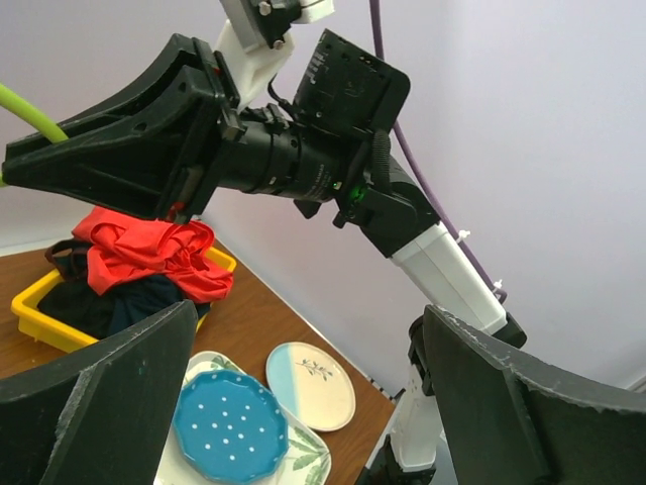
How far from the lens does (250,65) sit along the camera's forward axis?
0.21m

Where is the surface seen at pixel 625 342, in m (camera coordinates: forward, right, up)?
(0.715, 0.544, -0.177)

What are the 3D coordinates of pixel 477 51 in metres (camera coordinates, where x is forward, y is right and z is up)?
(0.729, 0.277, 0.364)

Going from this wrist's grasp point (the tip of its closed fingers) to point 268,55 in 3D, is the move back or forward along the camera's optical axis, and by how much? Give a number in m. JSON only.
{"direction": "forward", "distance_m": 0.060}

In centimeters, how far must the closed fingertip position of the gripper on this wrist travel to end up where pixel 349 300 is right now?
84.2

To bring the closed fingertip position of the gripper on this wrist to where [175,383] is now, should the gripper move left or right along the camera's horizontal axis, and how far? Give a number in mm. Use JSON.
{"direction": "left", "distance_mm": 42}

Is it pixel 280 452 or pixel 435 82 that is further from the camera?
pixel 435 82

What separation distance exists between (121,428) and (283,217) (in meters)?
0.94

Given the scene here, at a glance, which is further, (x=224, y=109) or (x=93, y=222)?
(x=93, y=222)

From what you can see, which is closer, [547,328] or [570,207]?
[570,207]

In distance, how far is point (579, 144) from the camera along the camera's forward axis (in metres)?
0.68

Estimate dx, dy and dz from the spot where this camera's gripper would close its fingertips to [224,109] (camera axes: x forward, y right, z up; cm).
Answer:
(6.6, -4.9, 9.9)

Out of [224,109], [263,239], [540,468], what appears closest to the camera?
[540,468]

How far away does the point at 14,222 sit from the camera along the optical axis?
69.6 centimetres

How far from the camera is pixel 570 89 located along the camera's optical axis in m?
0.67

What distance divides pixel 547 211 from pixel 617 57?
0.27m

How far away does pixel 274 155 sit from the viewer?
261mm

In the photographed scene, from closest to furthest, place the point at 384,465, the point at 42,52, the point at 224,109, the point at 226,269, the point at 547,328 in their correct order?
the point at 224,109
the point at 42,52
the point at 384,465
the point at 547,328
the point at 226,269

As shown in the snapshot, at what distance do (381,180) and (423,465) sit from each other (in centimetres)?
49.1

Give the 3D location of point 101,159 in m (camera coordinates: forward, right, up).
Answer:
(0.223, -0.131, 0.050)

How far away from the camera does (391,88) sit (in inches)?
10.74

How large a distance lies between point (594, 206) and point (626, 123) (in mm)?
143

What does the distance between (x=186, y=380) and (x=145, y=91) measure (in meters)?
0.55

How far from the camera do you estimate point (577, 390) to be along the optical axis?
0.07 metres

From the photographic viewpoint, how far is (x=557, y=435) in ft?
0.21

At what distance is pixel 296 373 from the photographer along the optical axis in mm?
810

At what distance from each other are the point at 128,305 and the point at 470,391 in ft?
2.08
